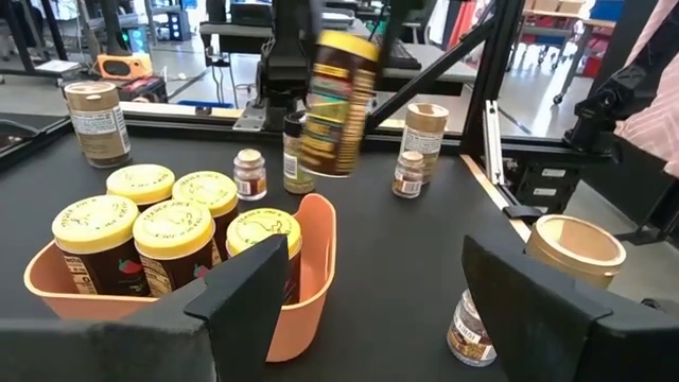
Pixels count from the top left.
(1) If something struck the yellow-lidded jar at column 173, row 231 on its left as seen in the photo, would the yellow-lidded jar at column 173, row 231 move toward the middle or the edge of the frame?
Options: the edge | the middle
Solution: the middle
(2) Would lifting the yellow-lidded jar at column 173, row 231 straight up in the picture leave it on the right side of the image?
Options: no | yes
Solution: no
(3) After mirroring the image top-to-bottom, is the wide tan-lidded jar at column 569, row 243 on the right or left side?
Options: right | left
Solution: right
